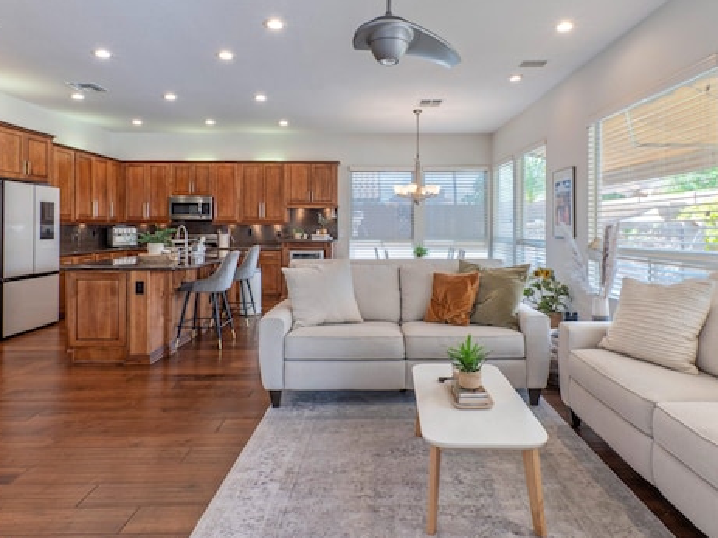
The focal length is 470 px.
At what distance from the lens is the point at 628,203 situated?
12.1ft

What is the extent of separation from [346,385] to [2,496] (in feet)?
5.84

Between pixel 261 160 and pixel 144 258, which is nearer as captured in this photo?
pixel 144 258

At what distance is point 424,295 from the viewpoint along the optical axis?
373 cm

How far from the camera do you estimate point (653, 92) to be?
3.24m

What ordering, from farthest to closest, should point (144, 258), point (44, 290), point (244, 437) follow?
point (44, 290)
point (144, 258)
point (244, 437)

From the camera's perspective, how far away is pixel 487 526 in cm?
189

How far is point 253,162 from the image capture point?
25.6ft

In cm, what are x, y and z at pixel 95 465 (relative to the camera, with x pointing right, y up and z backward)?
(-132, -99, -255)

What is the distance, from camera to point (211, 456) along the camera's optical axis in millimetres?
2610

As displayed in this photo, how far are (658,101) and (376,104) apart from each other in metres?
3.45

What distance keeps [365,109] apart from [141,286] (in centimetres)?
356

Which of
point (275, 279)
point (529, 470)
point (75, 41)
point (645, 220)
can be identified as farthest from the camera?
point (275, 279)

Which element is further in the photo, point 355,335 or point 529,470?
point 355,335

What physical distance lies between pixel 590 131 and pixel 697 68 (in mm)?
1467

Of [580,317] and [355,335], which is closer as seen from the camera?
[355,335]

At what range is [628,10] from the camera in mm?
3181

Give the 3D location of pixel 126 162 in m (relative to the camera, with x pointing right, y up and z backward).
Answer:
(-3.74, 1.76, -7.88)

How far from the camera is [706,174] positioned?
284 centimetres

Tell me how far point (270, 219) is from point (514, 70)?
4573 mm

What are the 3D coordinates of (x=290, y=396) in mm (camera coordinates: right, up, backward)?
(-475, -909, -3474)

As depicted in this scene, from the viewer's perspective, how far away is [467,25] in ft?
11.6

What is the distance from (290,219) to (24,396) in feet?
16.4
